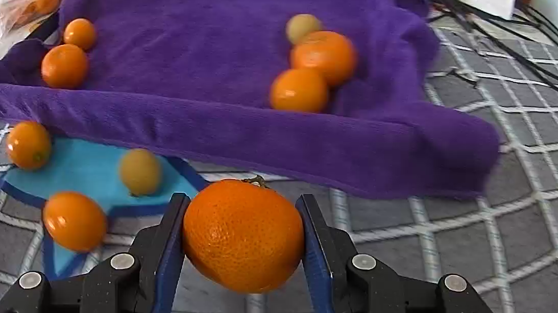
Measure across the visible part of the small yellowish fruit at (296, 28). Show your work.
Real size ≈ 2.8 cm
Edge pixels: (285, 36), (316, 17)
Size in pixels = √((316 - 285)² + (36 - 17)²) = 36 px
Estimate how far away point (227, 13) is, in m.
0.284
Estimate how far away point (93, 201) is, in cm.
14.5
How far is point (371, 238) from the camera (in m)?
0.136
